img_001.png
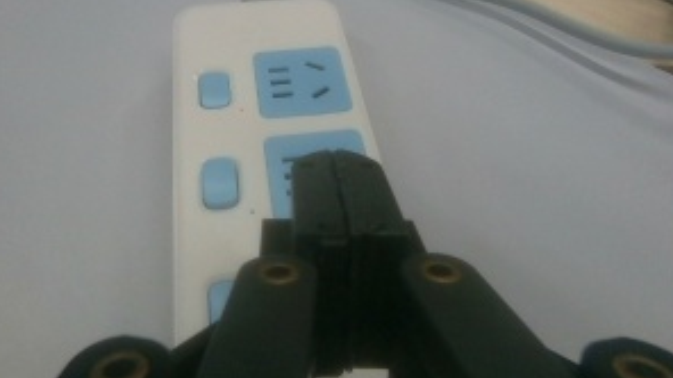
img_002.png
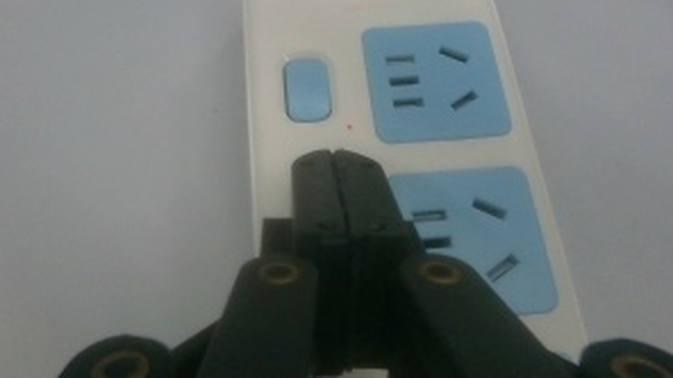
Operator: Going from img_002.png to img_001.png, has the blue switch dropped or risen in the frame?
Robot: dropped
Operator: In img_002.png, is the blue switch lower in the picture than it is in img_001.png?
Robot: no
